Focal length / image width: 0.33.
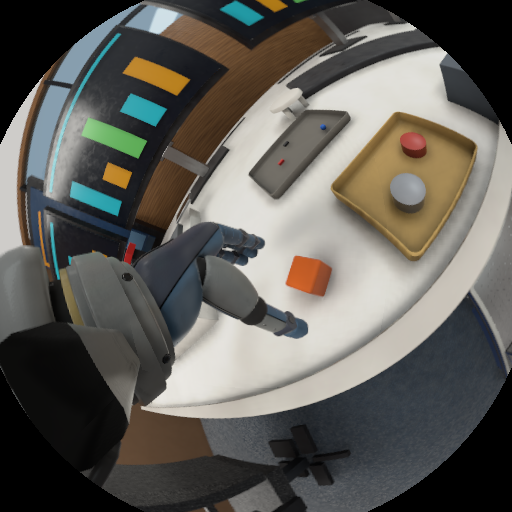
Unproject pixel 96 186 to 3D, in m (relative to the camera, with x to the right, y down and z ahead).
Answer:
(-0.750, -0.327, 0.486)

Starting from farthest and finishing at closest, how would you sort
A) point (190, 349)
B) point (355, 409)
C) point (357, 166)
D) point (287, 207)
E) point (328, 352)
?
point (355, 409), point (190, 349), point (287, 207), point (357, 166), point (328, 352)

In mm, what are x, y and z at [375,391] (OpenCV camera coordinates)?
(595, 675, 487)

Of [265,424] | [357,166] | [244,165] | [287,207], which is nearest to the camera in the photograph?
[357,166]

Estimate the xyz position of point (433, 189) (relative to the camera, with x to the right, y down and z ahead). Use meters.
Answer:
(0.183, -0.069, 0.093)

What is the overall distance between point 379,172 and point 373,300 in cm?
14.9

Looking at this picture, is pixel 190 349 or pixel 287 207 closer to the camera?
pixel 287 207

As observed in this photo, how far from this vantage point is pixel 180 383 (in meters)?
0.35

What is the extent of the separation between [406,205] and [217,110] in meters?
1.56

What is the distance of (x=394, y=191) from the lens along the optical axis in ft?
0.38

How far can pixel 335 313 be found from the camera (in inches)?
6.03

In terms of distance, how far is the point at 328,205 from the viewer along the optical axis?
0.648 feet

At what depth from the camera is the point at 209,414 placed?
204mm

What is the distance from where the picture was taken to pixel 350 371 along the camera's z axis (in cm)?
10.4

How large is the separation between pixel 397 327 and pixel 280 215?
0.22 meters

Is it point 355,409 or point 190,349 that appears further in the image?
point 355,409

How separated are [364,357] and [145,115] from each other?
2.910ft

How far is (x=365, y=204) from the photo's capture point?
0.16 m

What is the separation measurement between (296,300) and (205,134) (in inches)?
60.17

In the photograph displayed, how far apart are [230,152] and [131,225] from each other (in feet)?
2.04

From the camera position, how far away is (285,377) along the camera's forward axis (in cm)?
16.5

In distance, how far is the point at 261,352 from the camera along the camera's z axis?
0.20m

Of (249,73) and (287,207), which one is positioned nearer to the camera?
(287,207)
